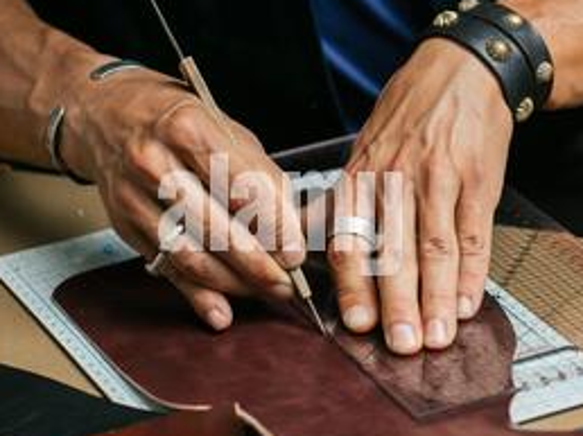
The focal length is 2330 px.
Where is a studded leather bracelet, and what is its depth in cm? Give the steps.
Location: (502, 50)
Opposite edges: (446, 10), (547, 96)
Span in pixels = √((547 − 446)² + (96 − 10)²) = 133 px
Real span ≈ 7.3 cm
Distance from the camera = focal length × real span ÷ span in pixels = 2330 × 7.3 ÷ 133 = 127.9 cm
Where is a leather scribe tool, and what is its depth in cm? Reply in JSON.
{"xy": [220, 118], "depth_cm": 123.8}
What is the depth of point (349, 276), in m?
1.21
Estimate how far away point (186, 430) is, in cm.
107.8
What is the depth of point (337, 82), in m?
1.45
